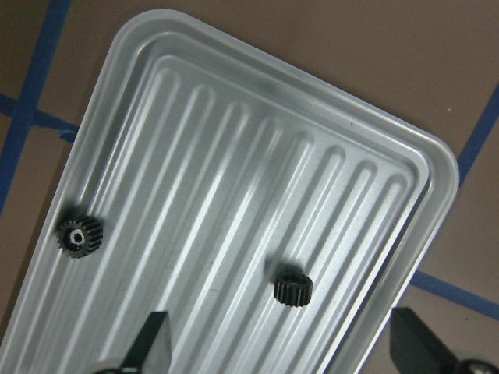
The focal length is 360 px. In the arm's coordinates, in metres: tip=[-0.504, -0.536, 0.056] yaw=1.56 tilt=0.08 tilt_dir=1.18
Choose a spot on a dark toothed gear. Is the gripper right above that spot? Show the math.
Dark toothed gear: at (80, 234)
Going straight down, the gripper lands at: (264, 270)
Gap right in the picture ≈ -0.101 m
Gap up in the picture ≈ 0.030 m
Picture right, in the arm's axes = (cos(yaw), sin(yaw)) = (cos(1.56), sin(1.56)) = (0.011, 1.000)
Picture up, in the arm's axes = (-sin(yaw), cos(yaw)) = (-1.000, 0.011)
Move = gap right × picture right + gap up × picture up = -0.101 × (0.011, 1.000) + 0.030 × (-1.000, 0.011) = (-0.031, -0.101) m
Goal = tip + move = (-0.504, -0.536) + (-0.031, -0.101) = (-0.535, -0.637) m
Distance to move = √((-0.031)² + (-0.101)²) = 0.106 m
Lined up (within 0.02 m)? 0.106 ≥ 0.02, so no
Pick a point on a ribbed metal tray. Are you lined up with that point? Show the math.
Ribbed metal tray: at (226, 167)
Going straight down, the gripper lands at: (264, 270)
Gap right in the picture ≈ -0.021 m
Gap up in the picture ≈ 0.063 m
Picture right, in the arm's axes = (cos(yaw), sin(yaw)) = (cos(1.56), sin(1.56)) = (0.011, 1.000)
Picture up, in the arm's axes = (-sin(yaw), cos(yaw)) = (-1.000, 0.011)
Move = gap right × picture right + gap up × picture up = -0.021 × (0.011, 1.000) + 0.063 × (-1.000, 0.011) = (-0.063, -0.020) m
Goal = tip + move = (-0.504, -0.536) + (-0.063, -0.020) = (-0.567, -0.556) m
Distance to move = √((-0.063)² + (-0.020)²) = 0.066 m
Lined up (within 0.02 m)? 0.066 ≥ 0.02, so no
